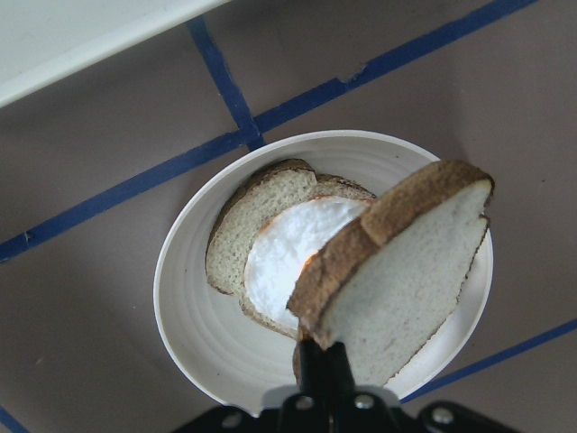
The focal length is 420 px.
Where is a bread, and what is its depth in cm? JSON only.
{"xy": [380, 289], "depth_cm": 15.3}
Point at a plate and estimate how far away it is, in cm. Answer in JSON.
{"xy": [231, 356], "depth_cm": 27.3}
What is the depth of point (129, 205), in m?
0.233
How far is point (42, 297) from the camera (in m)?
0.249
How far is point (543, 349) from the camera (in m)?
0.321
